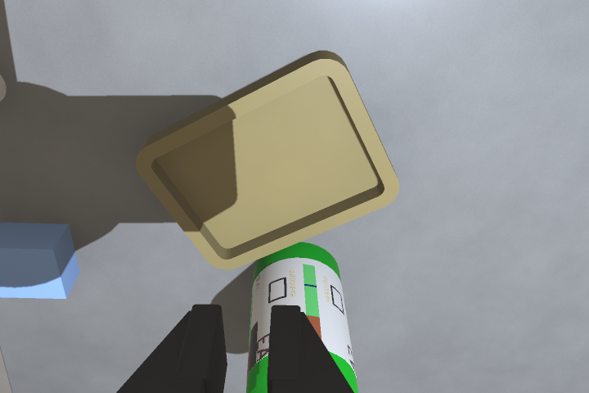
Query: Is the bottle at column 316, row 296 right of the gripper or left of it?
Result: The bottle at column 316, row 296? right.
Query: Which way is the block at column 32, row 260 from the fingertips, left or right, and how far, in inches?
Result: My estimate is 5.3 in left.
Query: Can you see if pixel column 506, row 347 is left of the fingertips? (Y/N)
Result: N
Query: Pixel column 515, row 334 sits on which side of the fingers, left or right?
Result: Right, I think.
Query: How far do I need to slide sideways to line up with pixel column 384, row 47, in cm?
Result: Best guess: 5.2 cm right.
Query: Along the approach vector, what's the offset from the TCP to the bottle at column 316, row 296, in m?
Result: Around 0.119 m to go.
